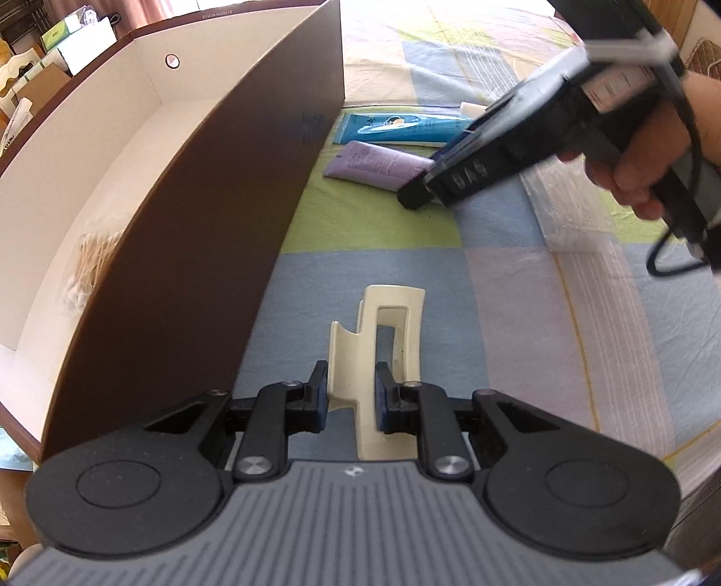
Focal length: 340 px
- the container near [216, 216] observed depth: 13 cm
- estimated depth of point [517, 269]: 21 cm
